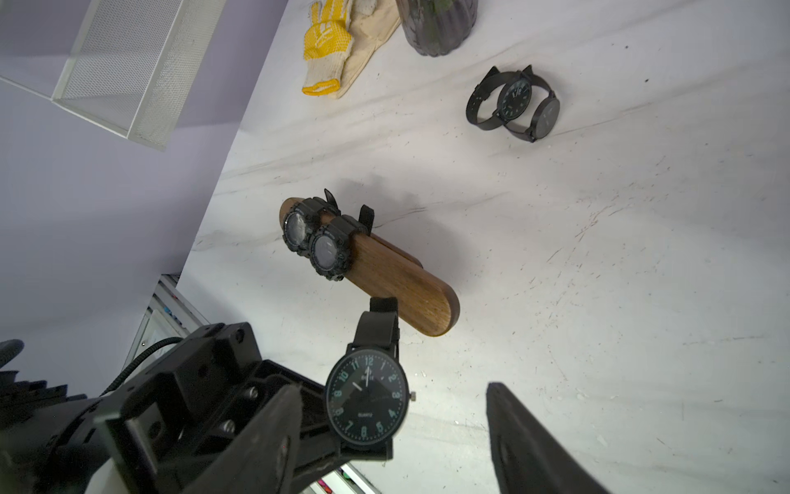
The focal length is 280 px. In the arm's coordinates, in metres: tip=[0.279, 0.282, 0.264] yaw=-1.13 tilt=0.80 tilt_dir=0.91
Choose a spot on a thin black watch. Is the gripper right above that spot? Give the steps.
Thin black watch: at (367, 402)
Going straight down, the gripper lands at: (483, 338)
Gap right in the image ~ -0.027 m
Gap up in the image ~ -0.012 m
Image right, in the arm's axes = (cos(yaw), sin(yaw)) = (cos(-1.13), sin(-1.13)) = (0.427, -0.904)
Image up, in the arm's axes = (-sin(yaw), cos(yaw)) = (0.904, 0.427)
Move = gap right * image right + gap up * image up = -0.027 * (0.427, -0.904) + (-0.012) * (0.904, 0.427) = (-0.022, 0.019) m
Target = tip + move = (0.279, 0.282) + (-0.022, 0.019) = (0.257, 0.301) m
Distance to move = sqrt((-0.022)**2 + 0.019**2) = 0.029 m
Lined up (within 0.02 m)? 0.029 >= 0.02, so no
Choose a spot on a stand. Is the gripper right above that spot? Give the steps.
Stand: at (398, 282)
Going straight down, the gripper lands at: (483, 338)
Gap right in the image ~ -0.067 m
Gap up in the image ~ 0.054 m
Image right, in the arm's axes = (cos(yaw), sin(yaw)) = (cos(-1.13), sin(-1.13)) = (0.427, -0.904)
Image up, in the arm's axes = (-sin(yaw), cos(yaw)) = (0.904, 0.427)
Move = gap right * image right + gap up * image up = -0.067 * (0.427, -0.904) + 0.054 * (0.904, 0.427) = (0.020, 0.084) m
Target = tip + move = (0.279, 0.282) + (0.020, 0.084) = (0.299, 0.366) m
Distance to move = sqrt(0.020**2 + 0.084**2) = 0.086 m
Lined up (within 0.02 m)? 0.086 >= 0.02, so no
